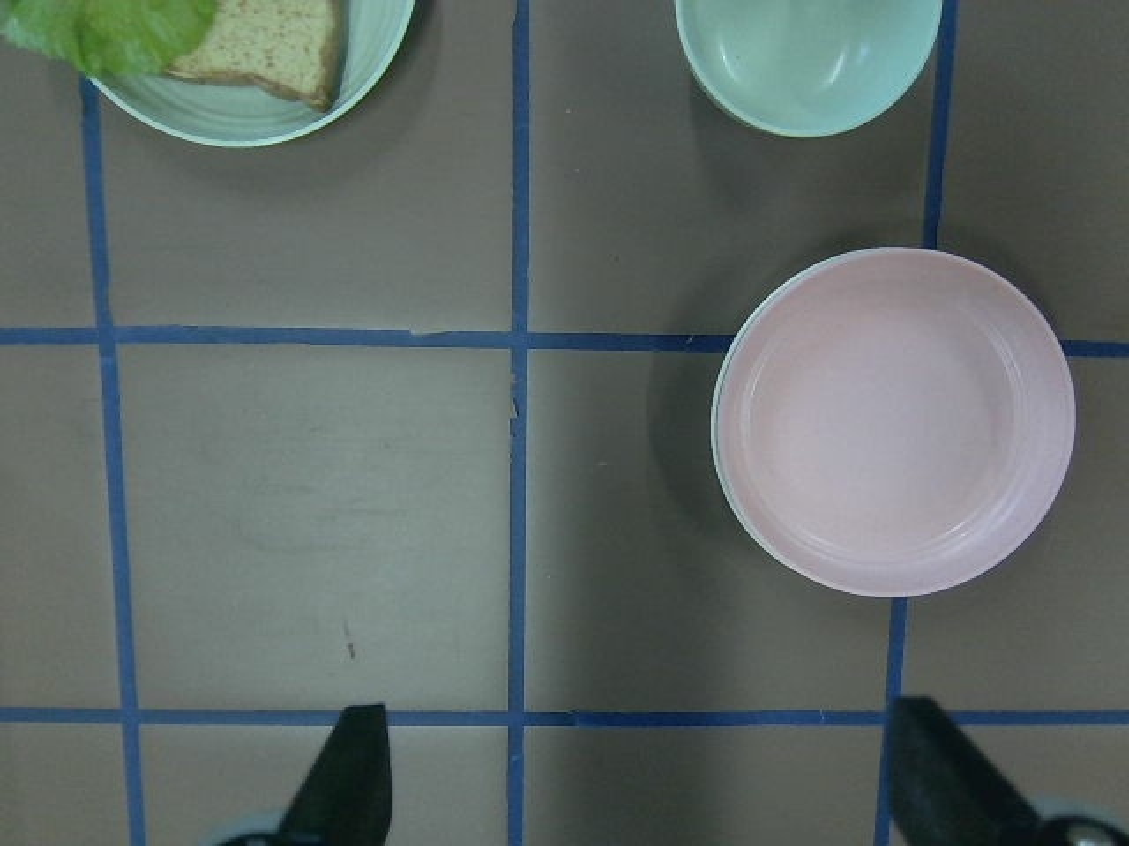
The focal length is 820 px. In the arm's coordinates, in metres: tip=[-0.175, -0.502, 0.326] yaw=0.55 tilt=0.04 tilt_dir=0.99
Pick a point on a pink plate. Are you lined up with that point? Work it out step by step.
Pink plate: at (895, 392)
Going straight down, the gripper lands at: (573, 468)
Offset right in the picture ≈ 0.193 m
Offset up in the picture ≈ 0.043 m
Picture right, in the arm's axes = (cos(yaw), sin(yaw)) = (cos(0.55), sin(0.55)) = (0.853, 0.523)
Picture up, in the arm's axes = (-sin(yaw), cos(yaw)) = (-0.523, 0.853)
Move = offset right · picture right + offset up · picture up = 0.193 · (0.853, 0.523) + 0.043 · (-0.523, 0.853) = (0.142, 0.138) m
Goal = tip + move = (-0.175, -0.502) + (0.142, 0.138) = (-0.033, -0.364) m
Length of the move = √(0.142² + 0.138²) = 0.198 m
Lined up (within 0.02 m)? 0.198 ≥ 0.02, so no
